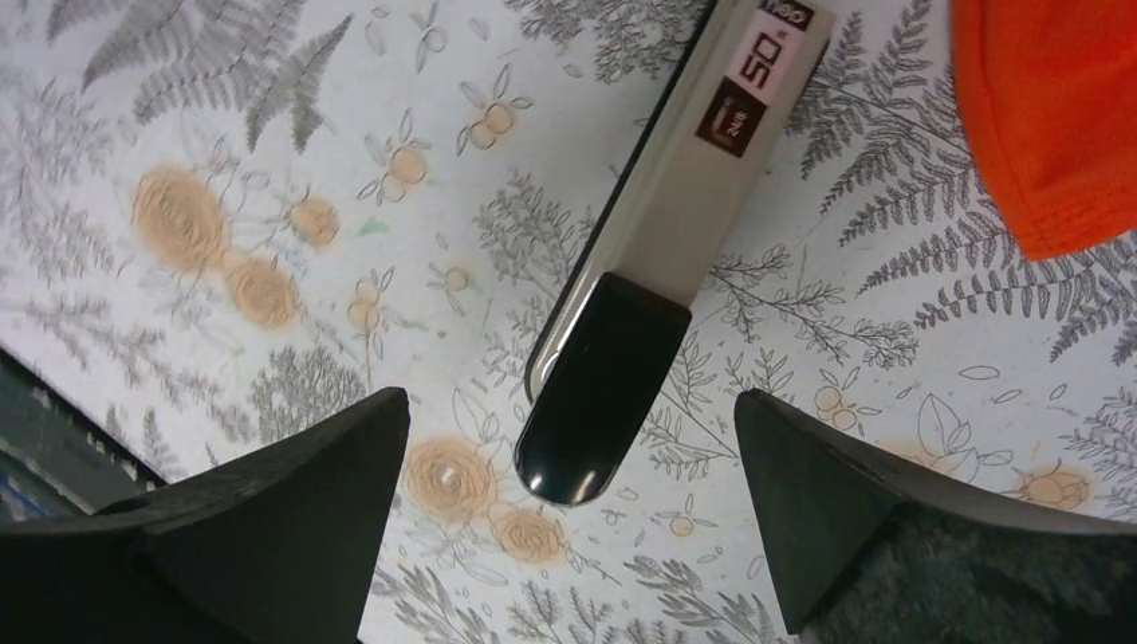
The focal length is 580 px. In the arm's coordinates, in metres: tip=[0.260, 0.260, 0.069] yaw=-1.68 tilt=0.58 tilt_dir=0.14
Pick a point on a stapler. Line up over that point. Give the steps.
Stapler: pixel (613, 332)
Going straight down, the gripper lands at: (570, 399)
Gap right in the picture ≈ 0.011 m
Gap up in the picture ≈ 0.017 m
Picture right, in the arm's axes = (cos(yaw), sin(yaw)) = (cos(-1.68), sin(-1.68)) = (-0.109, -0.994)
Picture up, in the arm's axes = (-sin(yaw), cos(yaw)) = (0.994, -0.109)
Move = gap right · picture right + gap up · picture up = 0.011 · (-0.109, -0.994) + 0.017 · (0.994, -0.109) = (0.016, -0.013) m
Goal = tip + move = (0.260, 0.260) + (0.016, -0.013) = (0.276, 0.247) m
Distance to move = √(0.016² + (-0.013)²) = 0.021 m
Lined up already (within 0.02 m)? 0.021 ≥ 0.02, so no
